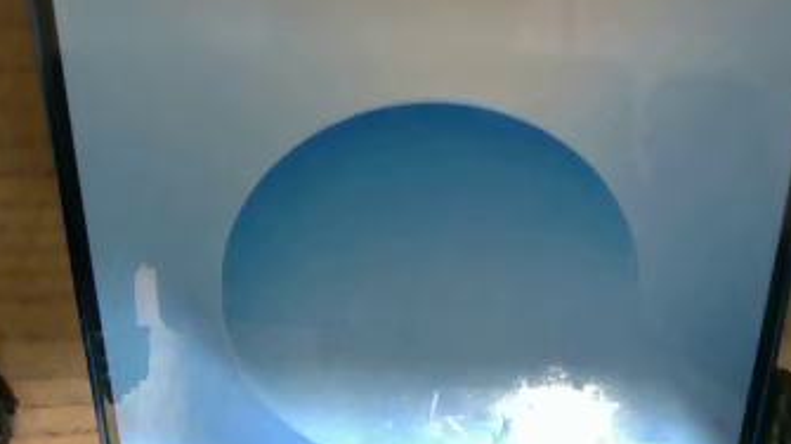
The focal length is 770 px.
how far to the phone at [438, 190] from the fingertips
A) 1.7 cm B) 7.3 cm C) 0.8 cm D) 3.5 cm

D) 3.5 cm

